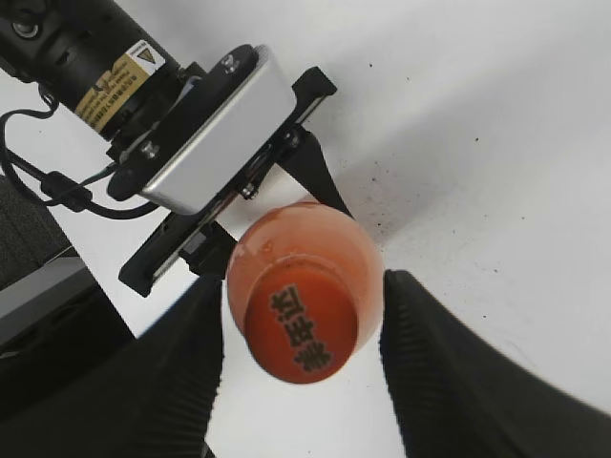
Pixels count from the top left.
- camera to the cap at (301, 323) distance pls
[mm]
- 117 mm
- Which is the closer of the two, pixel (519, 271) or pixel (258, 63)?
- pixel (258, 63)
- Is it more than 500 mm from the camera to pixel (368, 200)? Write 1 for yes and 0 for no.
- 0
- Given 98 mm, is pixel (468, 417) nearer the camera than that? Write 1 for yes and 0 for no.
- 1
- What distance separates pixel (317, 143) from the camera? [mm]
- 268 mm
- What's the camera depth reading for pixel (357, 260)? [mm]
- 154 mm
